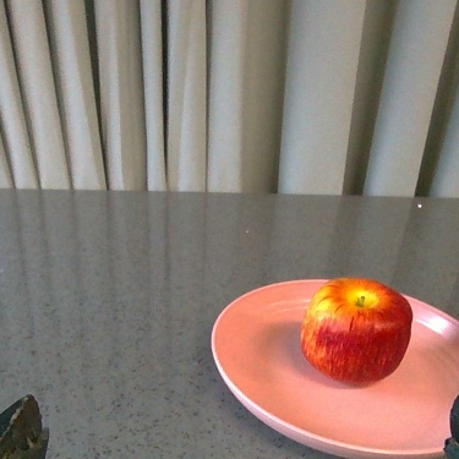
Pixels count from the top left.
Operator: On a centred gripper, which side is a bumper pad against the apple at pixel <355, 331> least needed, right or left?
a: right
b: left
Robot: b: left
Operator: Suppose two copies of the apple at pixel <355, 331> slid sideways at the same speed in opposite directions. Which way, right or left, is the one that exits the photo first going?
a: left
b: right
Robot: b: right
